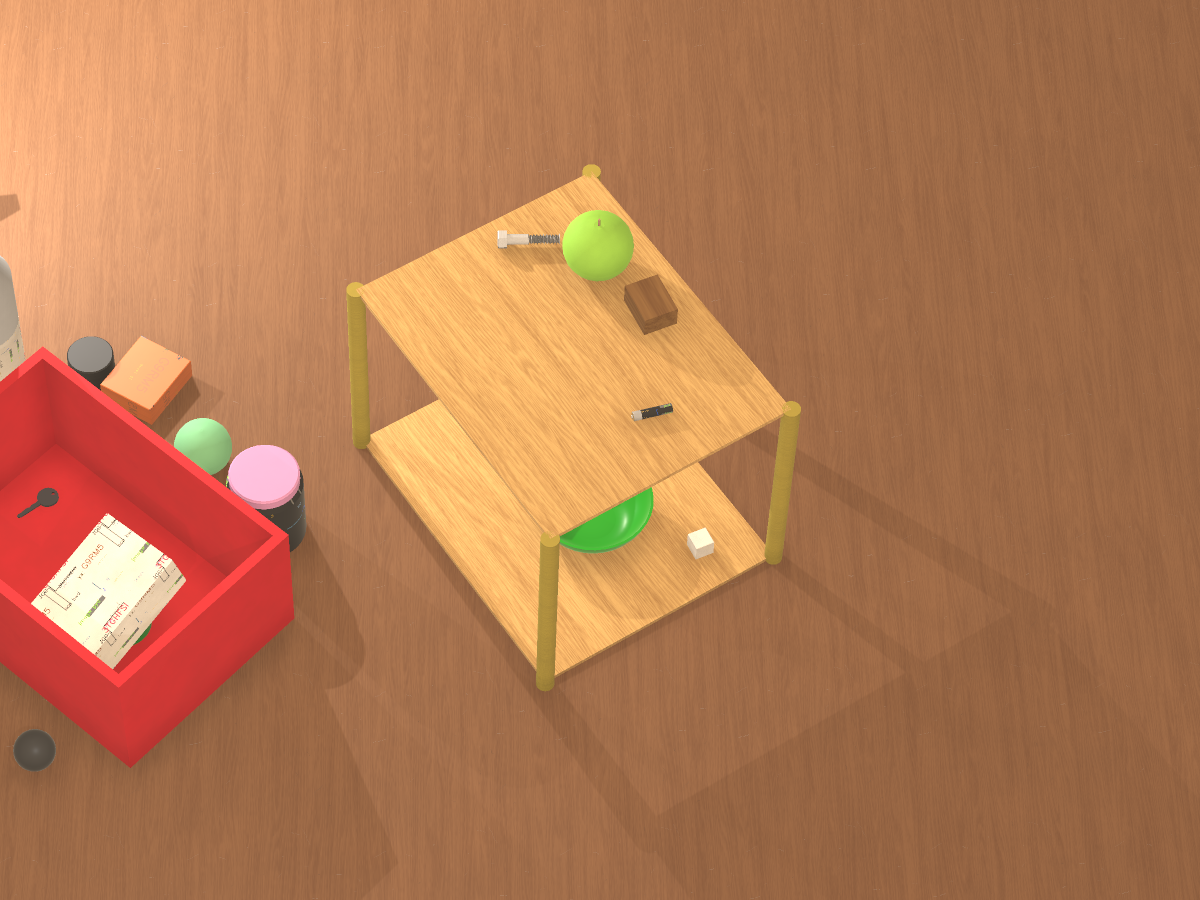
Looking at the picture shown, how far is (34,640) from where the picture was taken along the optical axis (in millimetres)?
4018

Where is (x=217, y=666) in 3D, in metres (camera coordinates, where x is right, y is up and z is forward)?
(-0.421, -0.238, 4.098)

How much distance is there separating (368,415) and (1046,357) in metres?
0.814

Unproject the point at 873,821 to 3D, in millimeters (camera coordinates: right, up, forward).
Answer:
(298, -405, 4061)

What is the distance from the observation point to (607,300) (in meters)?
4.089

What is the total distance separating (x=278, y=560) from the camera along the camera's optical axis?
4.065 metres

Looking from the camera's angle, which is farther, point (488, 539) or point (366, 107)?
point (366, 107)

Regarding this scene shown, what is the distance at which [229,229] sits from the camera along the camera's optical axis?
450.0cm

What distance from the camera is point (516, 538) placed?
425.1 centimetres

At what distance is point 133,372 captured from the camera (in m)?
4.337

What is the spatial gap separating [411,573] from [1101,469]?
2.672 feet

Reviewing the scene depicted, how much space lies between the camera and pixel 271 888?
399.2 cm

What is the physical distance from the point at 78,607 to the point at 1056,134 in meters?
1.380

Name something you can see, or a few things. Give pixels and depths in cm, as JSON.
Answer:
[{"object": "cube", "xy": [700, 543], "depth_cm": 422.7}, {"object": "bolt", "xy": [524, 239], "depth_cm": 411.6}]

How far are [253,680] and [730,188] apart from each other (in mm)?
898

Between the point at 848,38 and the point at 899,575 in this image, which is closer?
the point at 899,575

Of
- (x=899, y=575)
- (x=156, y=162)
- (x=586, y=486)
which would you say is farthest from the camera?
(x=156, y=162)

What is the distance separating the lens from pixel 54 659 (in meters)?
4.013
